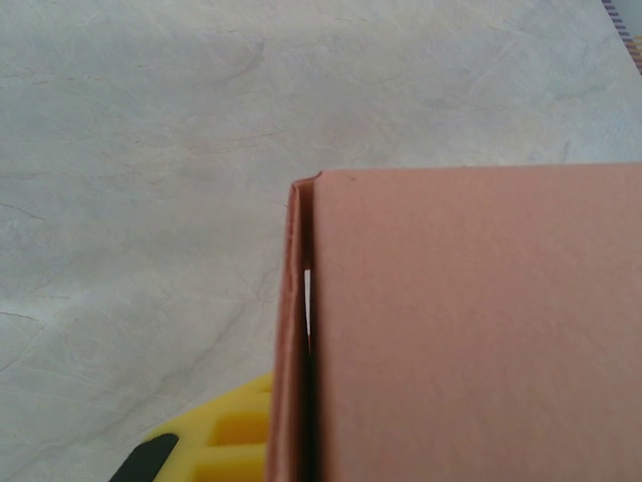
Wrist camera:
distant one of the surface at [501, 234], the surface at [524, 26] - the surface at [524, 26]
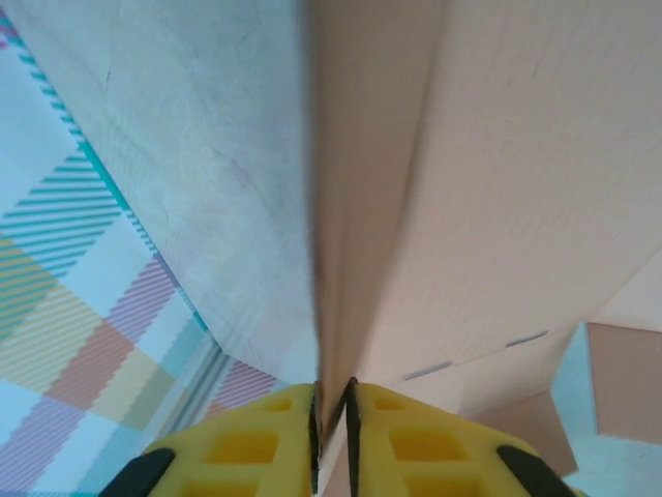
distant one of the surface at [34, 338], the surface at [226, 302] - the surface at [226, 302]
